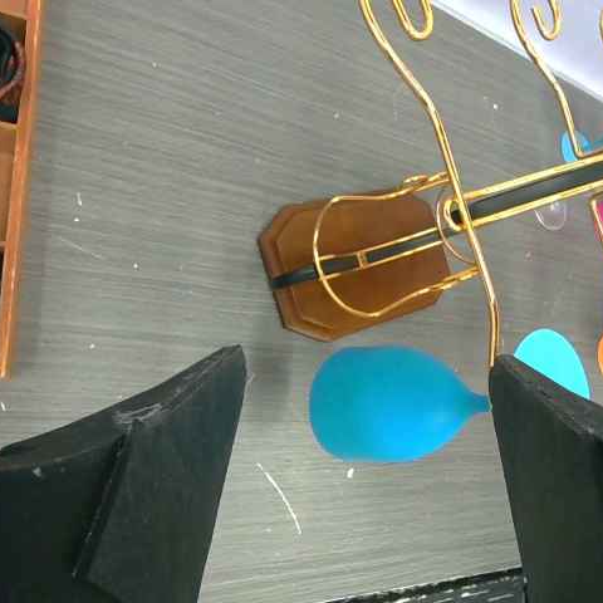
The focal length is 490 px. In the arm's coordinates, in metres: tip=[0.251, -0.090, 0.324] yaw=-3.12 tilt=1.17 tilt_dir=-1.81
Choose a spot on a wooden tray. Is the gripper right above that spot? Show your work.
Wooden tray: pixel (0, 145)
Where the gripper would land: (176, 389)
Offset right in the picture ~ -0.142 m
Offset up in the picture ~ 0.170 m
Picture right, in the arm's axes = (cos(yaw), sin(yaw)) = (cos(-3.12), sin(-3.12)) = (-1.000, -0.022)
Picture up, in the arm's axes = (-sin(yaw), cos(yaw)) = (0.022, -1.000)
Move = offset right * picture right + offset up * picture up = -0.142 * (-1.000, -0.022) + 0.170 * (0.022, -1.000) = (0.146, -0.167) m
Target = tip + move = (0.251, -0.090) + (0.146, -0.167) = (0.397, -0.257) m
Length of the move = sqrt(0.146**2 + (-0.167)**2) = 0.222 m
Lined up (within 0.02 m)? 0.222 >= 0.02, so no
